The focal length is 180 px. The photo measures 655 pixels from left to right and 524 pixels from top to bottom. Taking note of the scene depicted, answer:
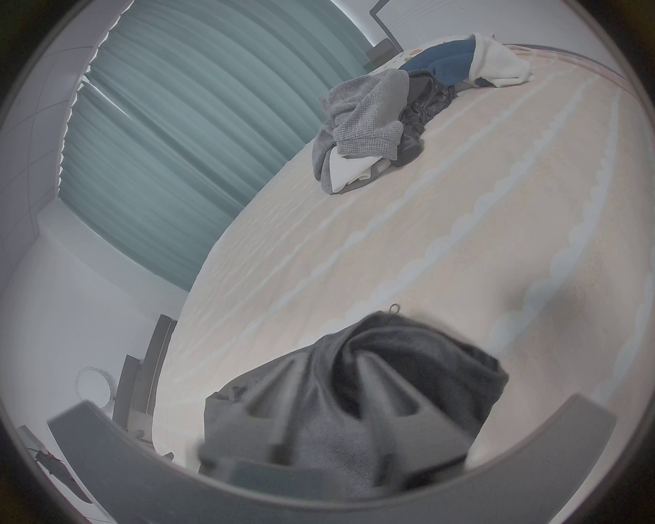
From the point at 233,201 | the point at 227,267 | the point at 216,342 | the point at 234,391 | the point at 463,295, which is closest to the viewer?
the point at 463,295

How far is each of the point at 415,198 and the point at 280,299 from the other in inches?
8.07

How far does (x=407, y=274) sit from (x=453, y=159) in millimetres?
150

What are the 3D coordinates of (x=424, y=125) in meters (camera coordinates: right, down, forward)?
(0.166, -0.233, 0.231)

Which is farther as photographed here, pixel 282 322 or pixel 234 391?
pixel 282 322

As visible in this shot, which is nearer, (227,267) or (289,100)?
(227,267)

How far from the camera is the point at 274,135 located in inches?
45.53

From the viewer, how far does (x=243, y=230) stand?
0.689 meters

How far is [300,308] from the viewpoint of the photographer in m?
0.195

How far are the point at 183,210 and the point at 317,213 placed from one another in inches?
71.24

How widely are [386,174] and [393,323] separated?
20.5 centimetres

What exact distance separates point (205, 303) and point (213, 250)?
852 mm

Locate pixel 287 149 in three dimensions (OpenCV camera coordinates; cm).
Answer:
(-31.8, -89.7, 124.6)

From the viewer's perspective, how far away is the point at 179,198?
1307 mm

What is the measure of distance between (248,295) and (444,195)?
32.9cm

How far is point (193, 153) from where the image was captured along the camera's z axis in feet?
3.584

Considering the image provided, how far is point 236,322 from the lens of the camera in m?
0.289

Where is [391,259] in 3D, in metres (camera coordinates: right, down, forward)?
(0.057, -0.002, 0.151)

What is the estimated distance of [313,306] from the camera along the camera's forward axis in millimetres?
184

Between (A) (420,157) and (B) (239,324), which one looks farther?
(B) (239,324)

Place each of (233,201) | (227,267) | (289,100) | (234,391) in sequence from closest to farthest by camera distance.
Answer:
(234,391)
(227,267)
(289,100)
(233,201)

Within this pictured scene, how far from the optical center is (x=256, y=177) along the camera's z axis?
135.3 centimetres

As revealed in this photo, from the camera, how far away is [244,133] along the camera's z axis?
1.096 m
